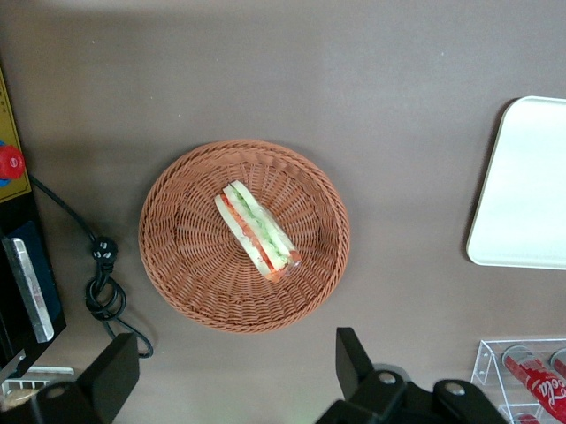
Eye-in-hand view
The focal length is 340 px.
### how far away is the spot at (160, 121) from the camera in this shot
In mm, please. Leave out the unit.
475

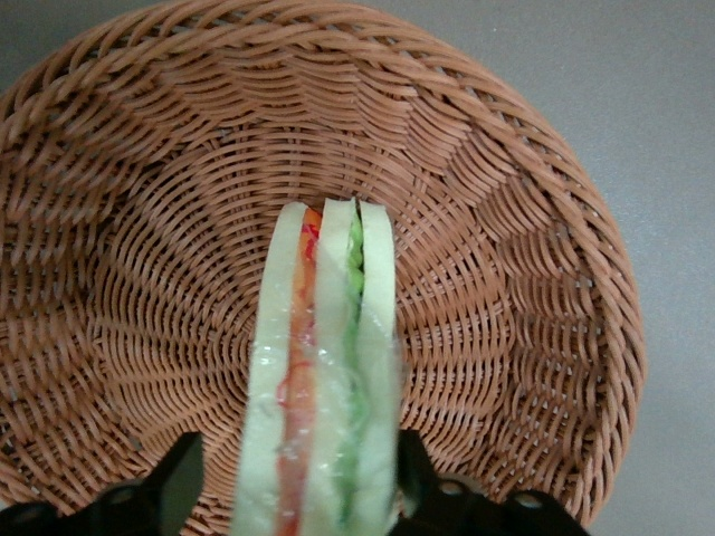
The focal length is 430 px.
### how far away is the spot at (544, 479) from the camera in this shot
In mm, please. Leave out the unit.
191

